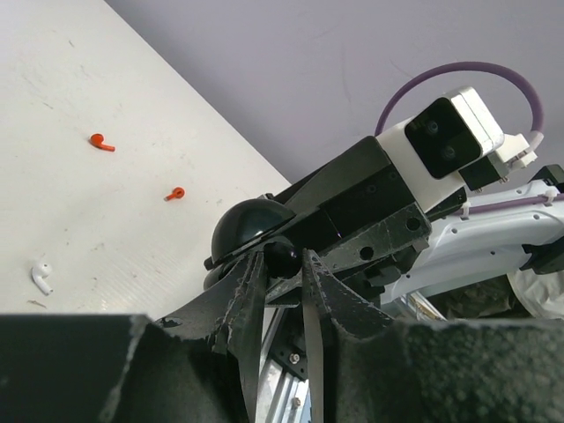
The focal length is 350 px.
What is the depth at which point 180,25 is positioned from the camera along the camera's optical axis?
667mm

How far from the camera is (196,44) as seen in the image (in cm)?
67.9

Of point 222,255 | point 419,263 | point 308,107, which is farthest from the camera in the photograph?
point 308,107

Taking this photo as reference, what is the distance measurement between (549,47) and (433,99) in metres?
0.178

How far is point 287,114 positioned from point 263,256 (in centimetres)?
61.0

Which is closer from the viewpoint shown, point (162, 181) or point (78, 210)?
point (78, 210)

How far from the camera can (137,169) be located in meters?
0.483

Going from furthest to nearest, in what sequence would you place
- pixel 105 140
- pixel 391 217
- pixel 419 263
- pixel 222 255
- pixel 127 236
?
pixel 105 140 → pixel 127 236 → pixel 419 263 → pixel 391 217 → pixel 222 255

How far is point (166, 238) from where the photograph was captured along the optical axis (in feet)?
1.495

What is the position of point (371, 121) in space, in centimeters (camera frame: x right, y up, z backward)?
(17.3, 18.2, -67.1)

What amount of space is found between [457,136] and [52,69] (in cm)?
53.0

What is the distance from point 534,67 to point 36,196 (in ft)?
2.422

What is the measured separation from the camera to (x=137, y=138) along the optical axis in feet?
1.686

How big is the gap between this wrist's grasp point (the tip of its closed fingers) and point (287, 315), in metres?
0.395

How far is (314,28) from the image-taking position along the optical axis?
0.612m

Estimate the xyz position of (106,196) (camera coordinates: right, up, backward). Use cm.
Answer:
(-21.9, 2.3, -42.8)

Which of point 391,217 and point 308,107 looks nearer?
point 391,217

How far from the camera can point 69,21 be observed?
0.550m

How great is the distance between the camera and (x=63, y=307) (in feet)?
1.092

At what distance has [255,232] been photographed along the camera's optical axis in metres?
0.144

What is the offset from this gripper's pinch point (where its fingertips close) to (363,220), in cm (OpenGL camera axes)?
(5.1, 1.4, -7.0)

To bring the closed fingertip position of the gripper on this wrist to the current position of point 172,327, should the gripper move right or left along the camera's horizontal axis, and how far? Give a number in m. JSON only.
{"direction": "left", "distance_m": 0.022}

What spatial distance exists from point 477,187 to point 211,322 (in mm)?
197

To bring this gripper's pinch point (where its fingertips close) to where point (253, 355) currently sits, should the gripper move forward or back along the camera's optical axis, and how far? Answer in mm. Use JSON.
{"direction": "back", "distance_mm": 33}

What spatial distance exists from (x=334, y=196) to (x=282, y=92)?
0.540 meters

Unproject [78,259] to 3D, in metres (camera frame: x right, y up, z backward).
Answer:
(-0.217, -0.048, -0.366)

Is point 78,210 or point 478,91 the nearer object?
point 78,210
